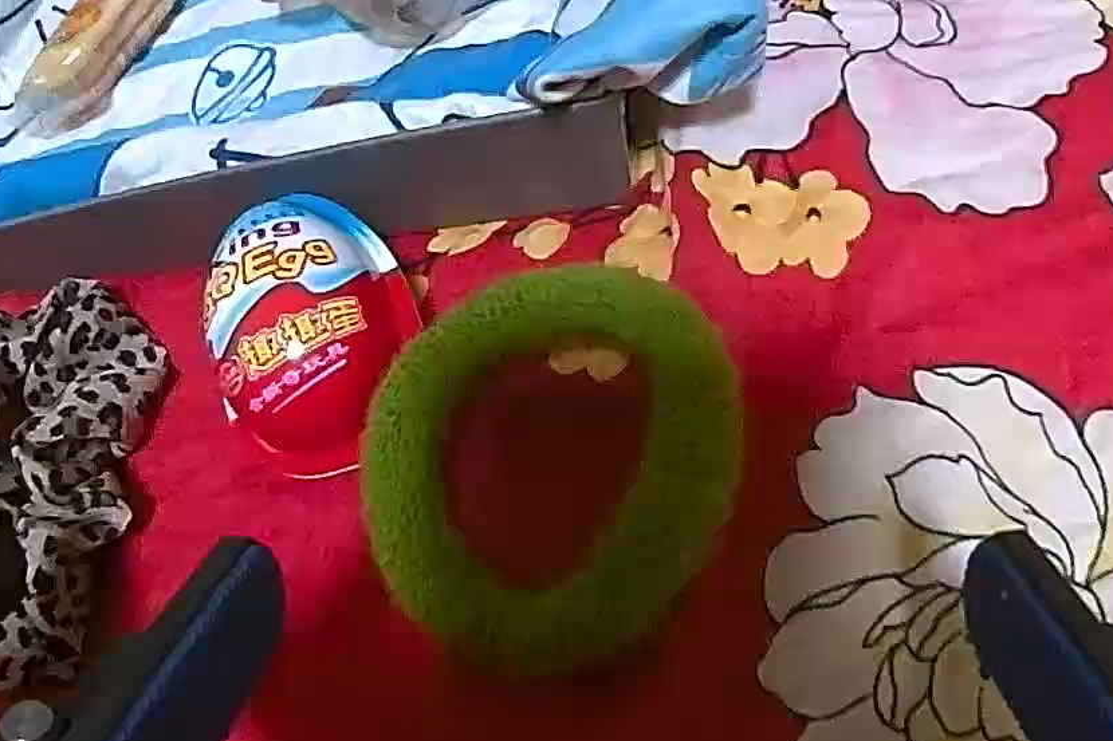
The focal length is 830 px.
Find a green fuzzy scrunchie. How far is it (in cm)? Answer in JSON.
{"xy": [655, 537], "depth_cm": 14.0}
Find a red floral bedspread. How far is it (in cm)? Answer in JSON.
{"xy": [1080, 223], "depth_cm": 18.1}
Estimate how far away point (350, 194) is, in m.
0.20
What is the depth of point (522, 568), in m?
0.16
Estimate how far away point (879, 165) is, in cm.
19.3
